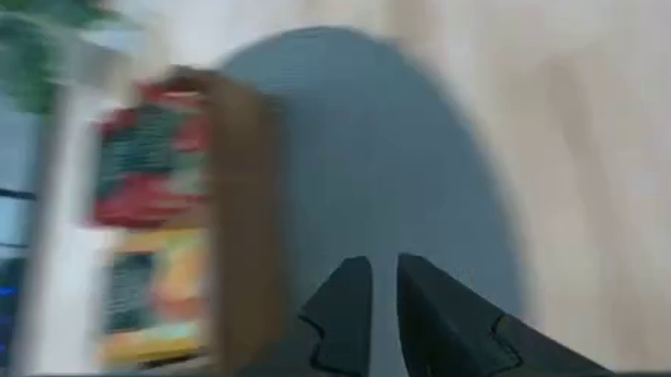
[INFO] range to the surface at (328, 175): 10.2 in
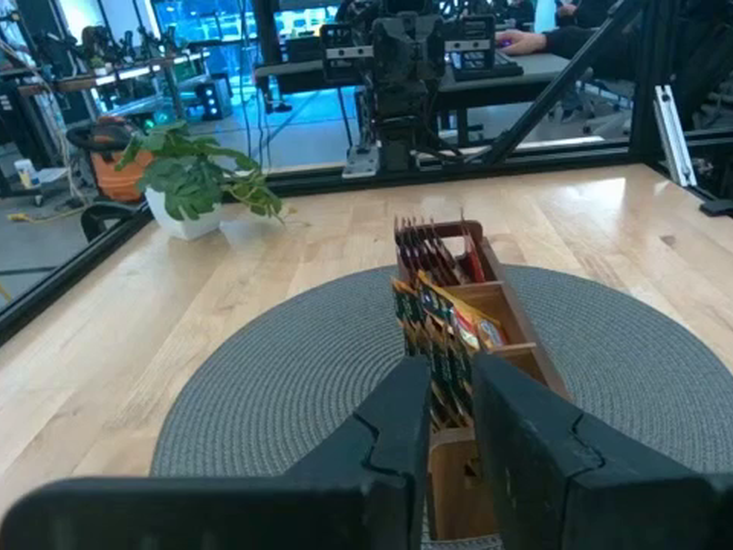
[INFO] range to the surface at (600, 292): 15.8 in
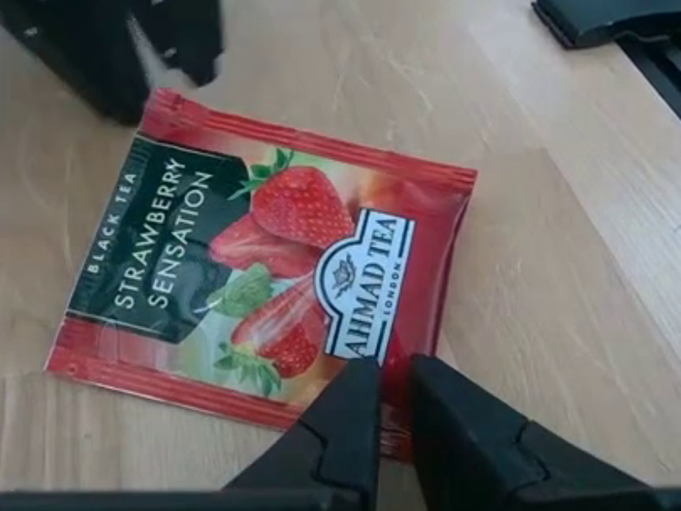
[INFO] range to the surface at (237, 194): 4.8 in
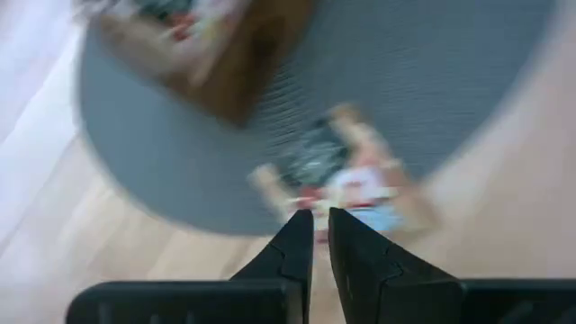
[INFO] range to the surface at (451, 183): 6.0 in
